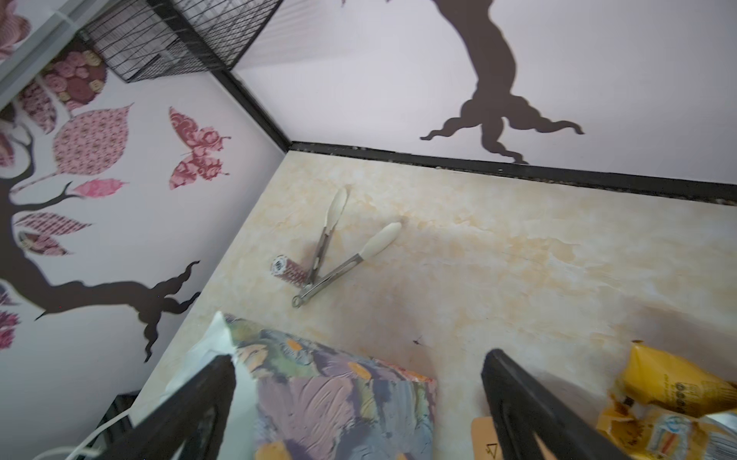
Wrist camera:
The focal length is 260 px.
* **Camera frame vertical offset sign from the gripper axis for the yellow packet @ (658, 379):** down
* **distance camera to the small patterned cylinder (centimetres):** 47.8
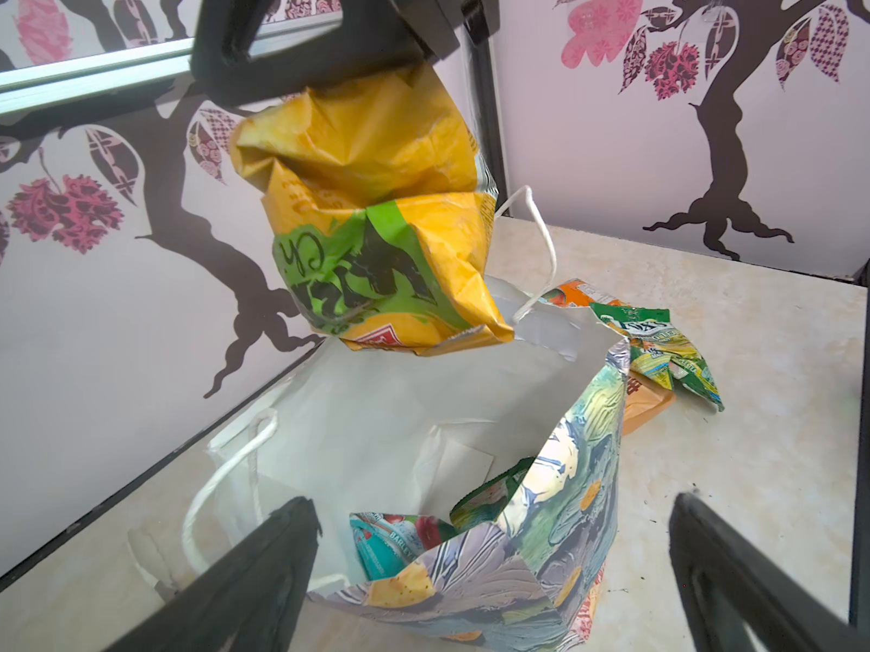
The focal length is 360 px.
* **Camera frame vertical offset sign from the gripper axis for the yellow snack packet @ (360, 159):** up
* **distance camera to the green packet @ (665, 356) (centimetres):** 41.5
